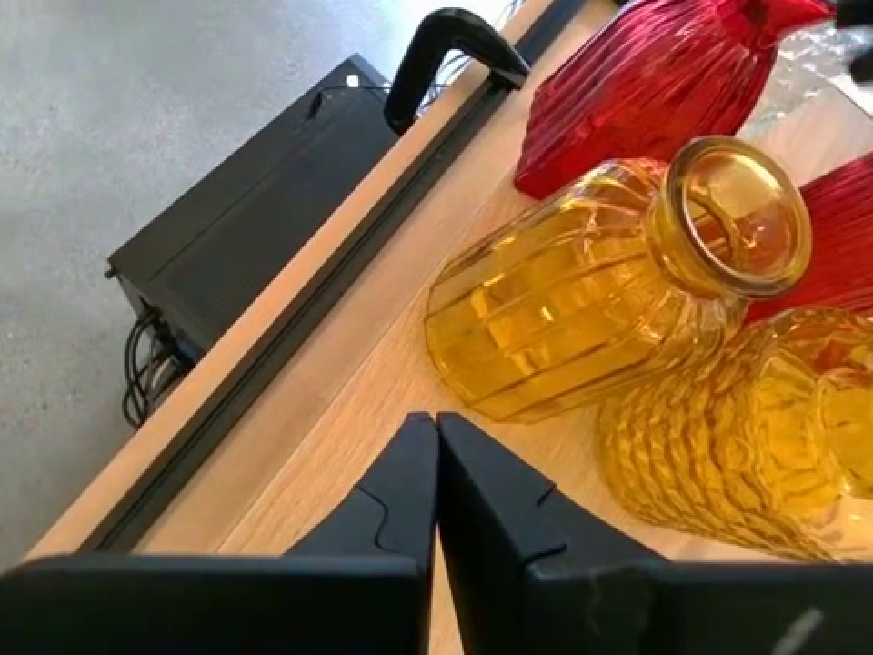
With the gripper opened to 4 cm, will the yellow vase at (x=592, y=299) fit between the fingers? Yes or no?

no

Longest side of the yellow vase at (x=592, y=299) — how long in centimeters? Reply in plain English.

Estimated 11.2 cm.

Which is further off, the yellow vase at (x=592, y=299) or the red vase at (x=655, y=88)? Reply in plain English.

the red vase

